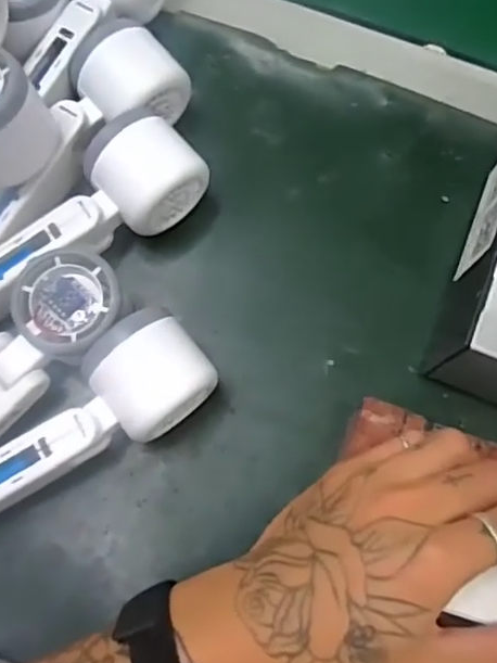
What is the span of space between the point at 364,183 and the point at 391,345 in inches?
4.12

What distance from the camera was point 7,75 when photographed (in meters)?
0.335

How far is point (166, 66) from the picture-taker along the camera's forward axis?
1.322ft

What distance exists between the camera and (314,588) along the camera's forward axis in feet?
0.939

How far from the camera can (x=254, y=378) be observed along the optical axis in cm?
39.9

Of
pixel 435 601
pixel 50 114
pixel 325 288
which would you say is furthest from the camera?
pixel 325 288

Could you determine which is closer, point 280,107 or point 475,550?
point 475,550

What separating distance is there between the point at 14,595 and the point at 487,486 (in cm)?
25.3

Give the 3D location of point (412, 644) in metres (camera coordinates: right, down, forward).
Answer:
(0.066, 0.124, 0.276)

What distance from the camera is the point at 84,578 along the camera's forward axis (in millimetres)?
372

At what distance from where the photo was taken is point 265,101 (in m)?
0.441

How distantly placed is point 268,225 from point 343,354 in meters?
0.096

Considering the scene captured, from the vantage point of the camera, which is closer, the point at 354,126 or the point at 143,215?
the point at 143,215

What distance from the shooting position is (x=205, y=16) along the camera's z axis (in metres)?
0.449

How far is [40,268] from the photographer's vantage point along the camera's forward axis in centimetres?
35.9

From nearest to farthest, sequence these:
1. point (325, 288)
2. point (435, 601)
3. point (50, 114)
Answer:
point (435, 601)
point (50, 114)
point (325, 288)

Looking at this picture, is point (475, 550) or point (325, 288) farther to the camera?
point (325, 288)

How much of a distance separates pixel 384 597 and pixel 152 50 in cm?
32.4

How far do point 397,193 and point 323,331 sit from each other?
0.101m

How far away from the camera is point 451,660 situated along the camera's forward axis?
0.287m

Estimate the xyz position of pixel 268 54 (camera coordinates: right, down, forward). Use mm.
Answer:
(13, -186, 443)

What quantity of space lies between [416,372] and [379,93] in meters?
0.182

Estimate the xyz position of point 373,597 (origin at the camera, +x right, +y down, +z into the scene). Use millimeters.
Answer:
(50, 106, 275)
